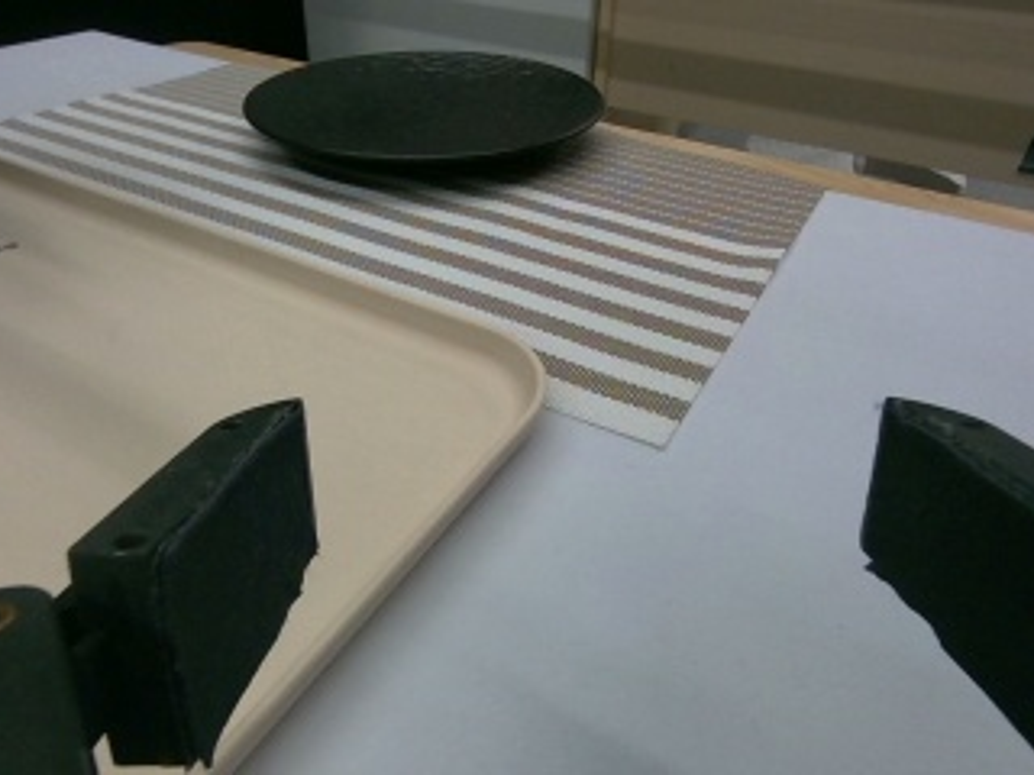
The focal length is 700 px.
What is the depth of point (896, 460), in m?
0.092
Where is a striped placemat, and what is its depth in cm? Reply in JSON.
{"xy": [609, 250], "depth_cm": 31.4}
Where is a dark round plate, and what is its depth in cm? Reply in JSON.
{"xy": [402, 108], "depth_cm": 43.6}
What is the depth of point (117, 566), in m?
0.062
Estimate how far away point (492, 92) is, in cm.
45.0
